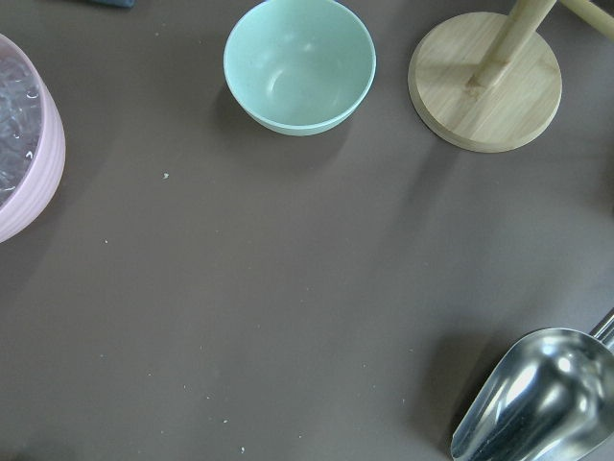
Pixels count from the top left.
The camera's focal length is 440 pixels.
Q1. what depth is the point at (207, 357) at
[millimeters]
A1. 388

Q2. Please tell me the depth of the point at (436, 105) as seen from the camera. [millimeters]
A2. 430

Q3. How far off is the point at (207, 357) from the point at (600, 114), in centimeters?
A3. 44.2

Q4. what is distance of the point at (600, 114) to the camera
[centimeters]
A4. 43.8

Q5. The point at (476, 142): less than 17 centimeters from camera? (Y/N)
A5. N

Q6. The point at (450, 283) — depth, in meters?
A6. 0.401

